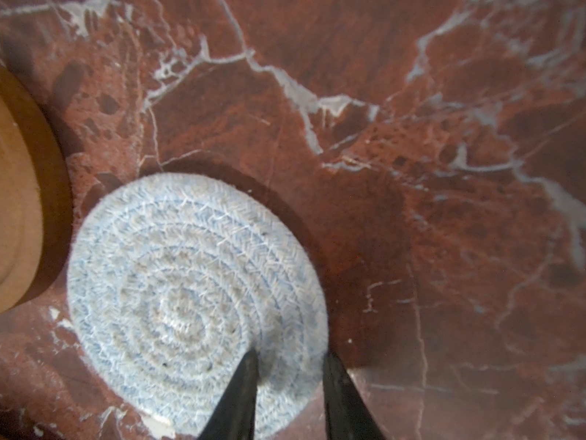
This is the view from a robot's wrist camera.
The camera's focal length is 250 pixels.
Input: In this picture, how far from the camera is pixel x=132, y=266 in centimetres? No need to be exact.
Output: 9
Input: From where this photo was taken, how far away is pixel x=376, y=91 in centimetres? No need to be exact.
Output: 8
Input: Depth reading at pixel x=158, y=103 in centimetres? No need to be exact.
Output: 9
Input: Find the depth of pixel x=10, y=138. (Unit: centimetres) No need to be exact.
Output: 9
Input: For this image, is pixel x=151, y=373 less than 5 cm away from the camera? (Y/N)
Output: N
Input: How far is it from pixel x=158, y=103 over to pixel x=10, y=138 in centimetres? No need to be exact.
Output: 6
